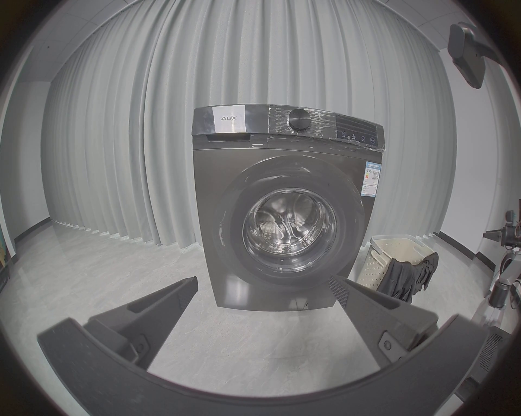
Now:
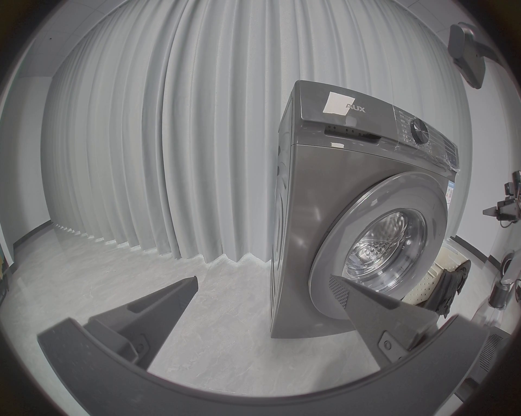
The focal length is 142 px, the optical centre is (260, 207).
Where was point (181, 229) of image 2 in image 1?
[160, 219]
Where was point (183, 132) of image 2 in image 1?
[159, 140]
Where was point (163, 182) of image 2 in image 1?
[145, 180]
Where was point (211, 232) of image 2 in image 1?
[184, 222]
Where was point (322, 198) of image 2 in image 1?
[213, 182]
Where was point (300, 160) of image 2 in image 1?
[196, 159]
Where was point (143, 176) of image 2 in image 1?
[130, 176]
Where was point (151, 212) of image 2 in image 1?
[136, 205]
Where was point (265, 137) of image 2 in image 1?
hidden
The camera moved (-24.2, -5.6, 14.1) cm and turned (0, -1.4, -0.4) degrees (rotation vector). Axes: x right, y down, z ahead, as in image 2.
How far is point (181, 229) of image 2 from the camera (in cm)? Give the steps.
Match in image 1: (160, 219)
Lens distortion: too large to triangulate
Estimated depth ≈ 84.4 cm
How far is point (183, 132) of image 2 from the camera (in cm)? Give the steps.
Match in image 1: (159, 140)
Lens distortion: too large to triangulate
Estimated depth ≈ 67.8 cm
